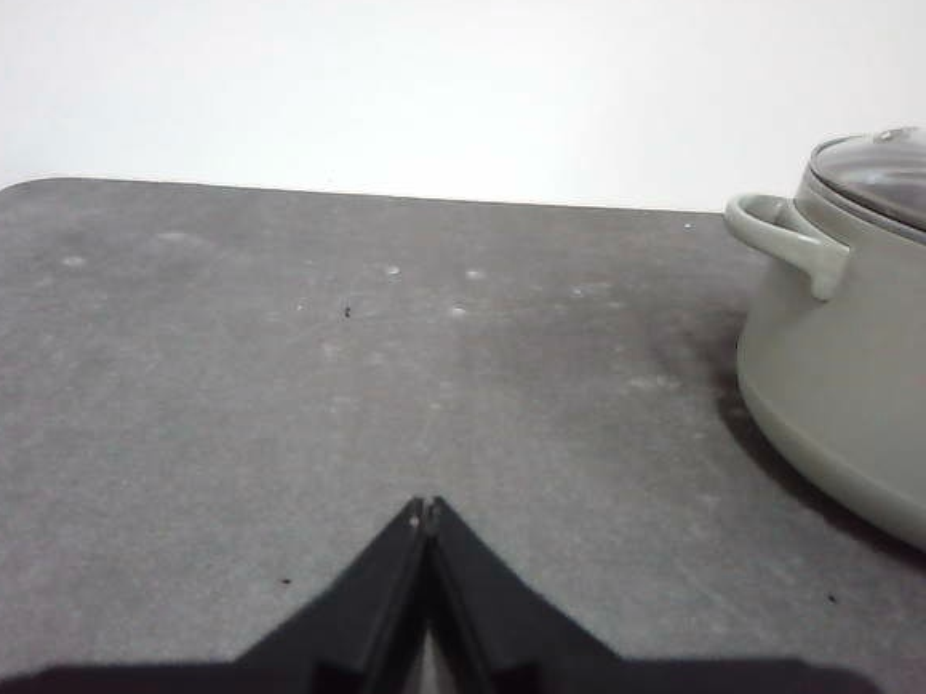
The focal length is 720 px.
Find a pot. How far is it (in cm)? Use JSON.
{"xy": [837, 365], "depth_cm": 31.1}
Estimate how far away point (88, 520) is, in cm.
31.0
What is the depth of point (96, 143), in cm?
71.3
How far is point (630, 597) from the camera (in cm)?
29.0
